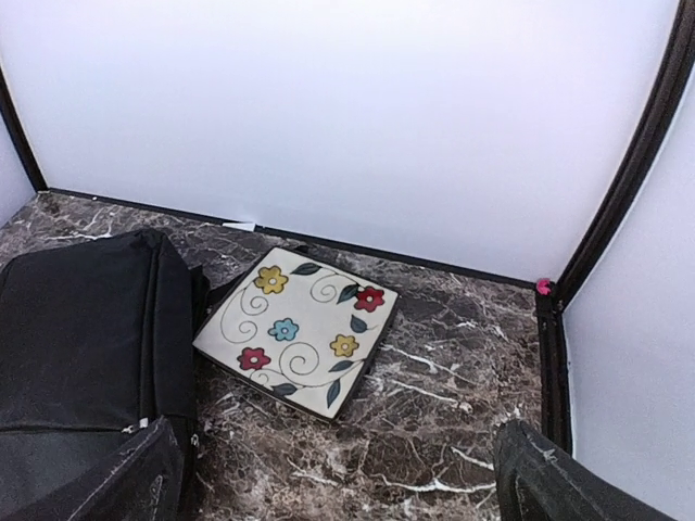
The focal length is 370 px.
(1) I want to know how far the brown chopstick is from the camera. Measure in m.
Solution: not in the image
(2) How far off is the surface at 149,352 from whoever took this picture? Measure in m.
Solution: about 0.349 metres
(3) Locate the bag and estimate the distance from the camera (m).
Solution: 76,347, 0.330 metres
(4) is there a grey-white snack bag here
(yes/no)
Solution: no
